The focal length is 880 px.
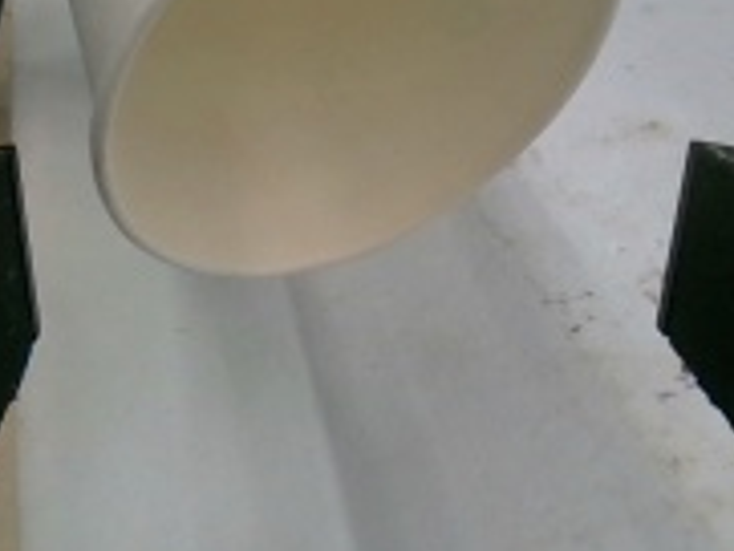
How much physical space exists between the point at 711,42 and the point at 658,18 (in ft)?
0.08

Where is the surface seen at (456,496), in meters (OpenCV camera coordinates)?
(0.019, 0.049, 0.199)

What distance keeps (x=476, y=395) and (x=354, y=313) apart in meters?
0.04

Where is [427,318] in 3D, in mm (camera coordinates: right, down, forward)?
(15, 11, 238)

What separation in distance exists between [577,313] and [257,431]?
3.52 inches

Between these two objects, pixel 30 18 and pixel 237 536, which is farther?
pixel 30 18

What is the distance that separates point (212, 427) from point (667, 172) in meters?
0.16

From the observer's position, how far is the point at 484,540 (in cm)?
19.1

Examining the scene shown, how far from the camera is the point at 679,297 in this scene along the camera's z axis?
11.6 cm

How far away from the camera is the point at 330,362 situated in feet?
0.75

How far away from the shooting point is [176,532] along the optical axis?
0.19 m

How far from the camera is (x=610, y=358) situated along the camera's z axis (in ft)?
0.74

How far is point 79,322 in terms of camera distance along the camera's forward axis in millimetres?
240

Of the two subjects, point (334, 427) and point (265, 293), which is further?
point (265, 293)

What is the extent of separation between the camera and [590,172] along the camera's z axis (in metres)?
0.28

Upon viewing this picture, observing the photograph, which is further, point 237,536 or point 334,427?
point 334,427

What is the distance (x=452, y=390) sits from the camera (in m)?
0.22

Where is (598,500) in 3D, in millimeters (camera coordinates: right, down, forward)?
(49, 49, 198)

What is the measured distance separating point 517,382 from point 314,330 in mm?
54

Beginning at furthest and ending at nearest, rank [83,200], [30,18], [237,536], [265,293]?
[30,18] > [83,200] > [265,293] > [237,536]

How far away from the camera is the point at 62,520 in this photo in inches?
7.68

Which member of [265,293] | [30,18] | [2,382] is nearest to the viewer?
[2,382]

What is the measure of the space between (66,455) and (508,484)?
4.09 inches
